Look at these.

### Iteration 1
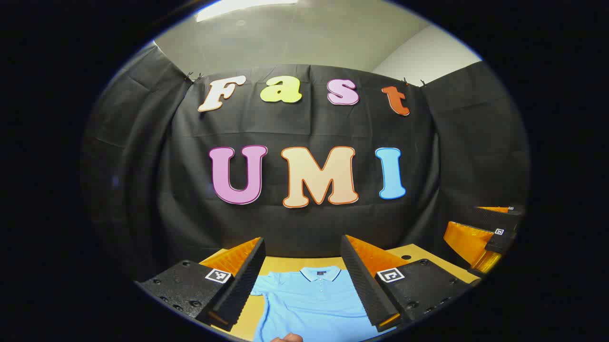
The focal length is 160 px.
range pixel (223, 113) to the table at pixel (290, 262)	98 centimeters

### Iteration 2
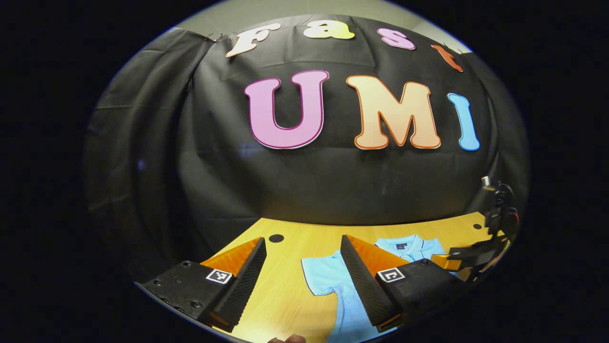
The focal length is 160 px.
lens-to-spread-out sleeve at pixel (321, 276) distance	28 centimeters
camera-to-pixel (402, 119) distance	40 centimeters
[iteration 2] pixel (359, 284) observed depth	7 centimeters
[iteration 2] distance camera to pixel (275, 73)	46 centimeters

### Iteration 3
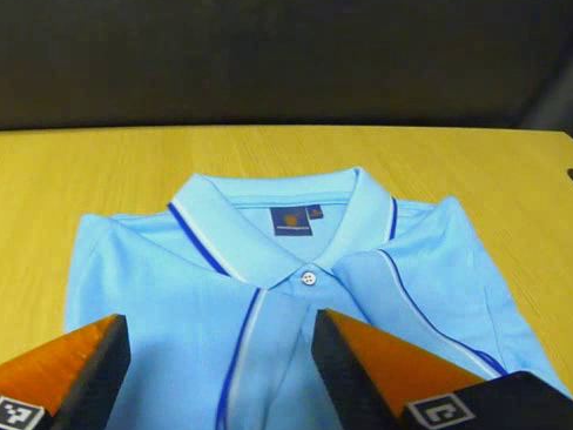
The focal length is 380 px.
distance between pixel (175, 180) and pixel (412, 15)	28 centimeters

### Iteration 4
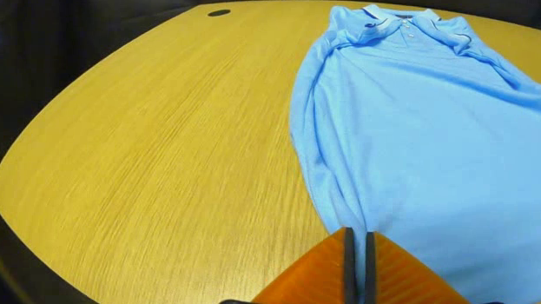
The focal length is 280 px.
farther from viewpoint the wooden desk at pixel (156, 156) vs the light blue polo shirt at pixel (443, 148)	The wooden desk
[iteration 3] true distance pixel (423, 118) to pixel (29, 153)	42 centimeters
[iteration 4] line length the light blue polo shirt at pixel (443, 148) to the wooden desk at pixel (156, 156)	24 centimeters
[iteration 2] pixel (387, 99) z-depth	40 centimeters
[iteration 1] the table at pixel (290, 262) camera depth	58 centimeters
